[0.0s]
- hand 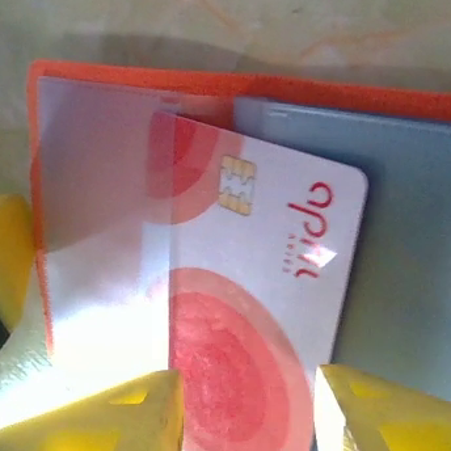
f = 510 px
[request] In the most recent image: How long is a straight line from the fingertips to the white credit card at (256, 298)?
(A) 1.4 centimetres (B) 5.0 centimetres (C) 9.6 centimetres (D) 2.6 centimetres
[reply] (D)
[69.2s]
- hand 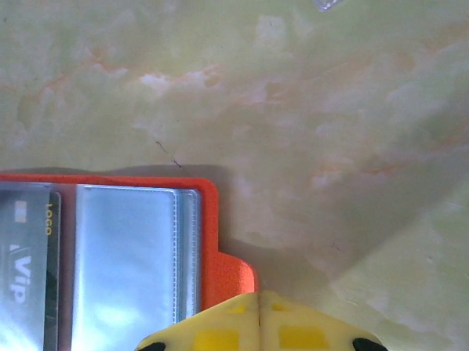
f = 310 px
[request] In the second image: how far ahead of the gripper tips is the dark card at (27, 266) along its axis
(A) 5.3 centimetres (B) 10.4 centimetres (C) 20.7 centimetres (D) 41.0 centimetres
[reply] (A)
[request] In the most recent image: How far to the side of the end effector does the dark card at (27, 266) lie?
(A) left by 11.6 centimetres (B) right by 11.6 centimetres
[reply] (A)
